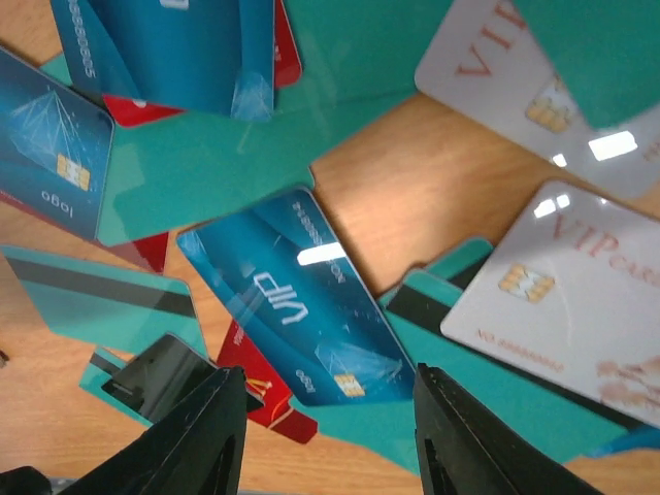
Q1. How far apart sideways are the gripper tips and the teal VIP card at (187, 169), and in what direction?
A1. Should be 4.0 centimetres left.

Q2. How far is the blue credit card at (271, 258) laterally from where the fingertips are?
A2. Best guess: 1.8 centimetres left.

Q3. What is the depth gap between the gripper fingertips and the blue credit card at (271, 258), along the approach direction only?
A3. I'd say 3.8 centimetres.

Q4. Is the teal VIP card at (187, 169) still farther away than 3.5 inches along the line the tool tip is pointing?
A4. no

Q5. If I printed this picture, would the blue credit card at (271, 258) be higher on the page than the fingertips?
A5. Yes.

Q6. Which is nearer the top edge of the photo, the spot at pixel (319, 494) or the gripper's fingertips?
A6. The gripper's fingertips are nearer the top of the photo than the spot at pixel (319, 494).

